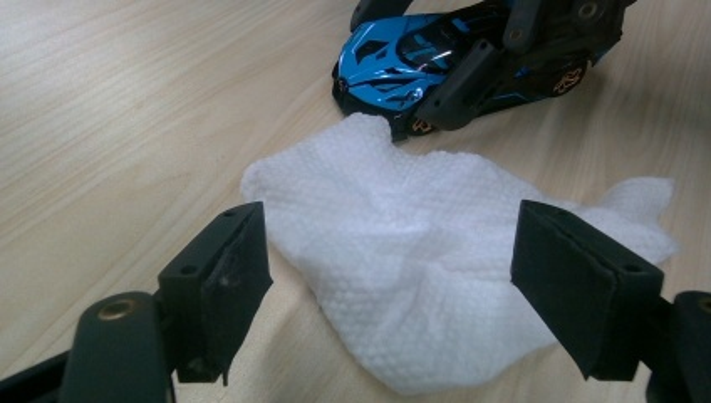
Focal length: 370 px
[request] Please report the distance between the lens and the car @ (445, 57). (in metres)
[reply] 0.177 metres
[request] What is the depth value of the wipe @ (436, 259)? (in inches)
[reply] 5.3 inches
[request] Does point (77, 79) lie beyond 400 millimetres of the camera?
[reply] nope
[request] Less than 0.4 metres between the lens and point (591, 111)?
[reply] yep
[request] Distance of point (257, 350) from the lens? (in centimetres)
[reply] 12.1 centimetres
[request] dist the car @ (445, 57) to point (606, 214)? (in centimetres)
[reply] 9.9 centimetres
